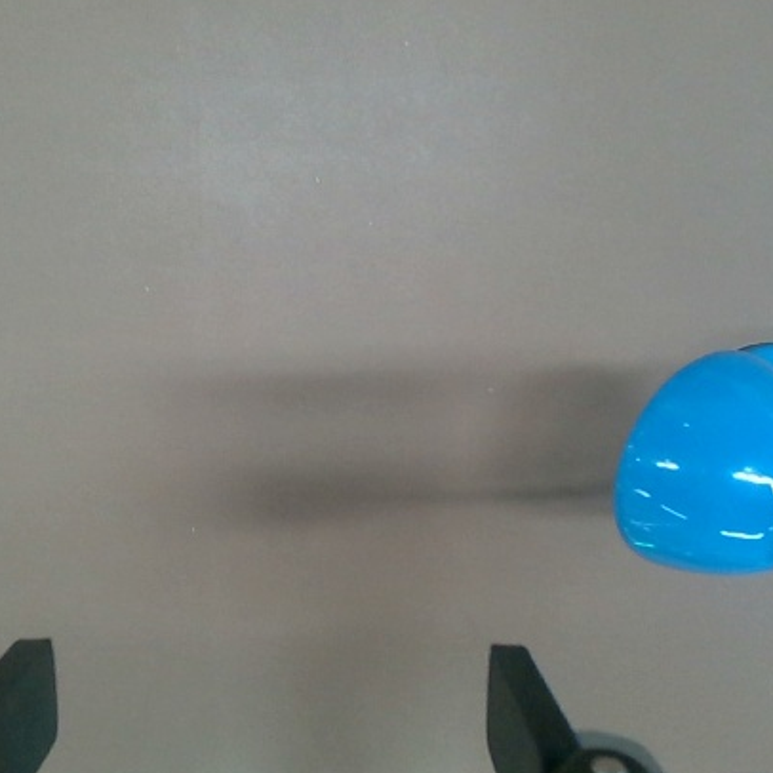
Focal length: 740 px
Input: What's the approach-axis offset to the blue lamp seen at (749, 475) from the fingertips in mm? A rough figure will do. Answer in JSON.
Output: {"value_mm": 154}
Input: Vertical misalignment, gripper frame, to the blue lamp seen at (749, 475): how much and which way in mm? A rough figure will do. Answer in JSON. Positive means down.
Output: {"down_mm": -6}
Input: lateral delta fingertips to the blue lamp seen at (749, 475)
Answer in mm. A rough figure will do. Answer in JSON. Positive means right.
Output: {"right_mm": 195}
